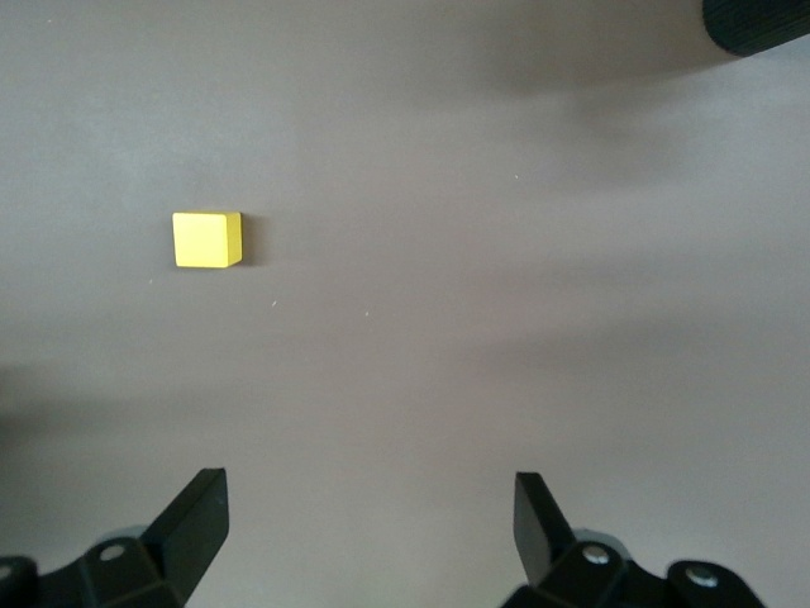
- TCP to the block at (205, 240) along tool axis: 30.7 cm
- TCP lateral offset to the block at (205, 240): left: 17.6 cm
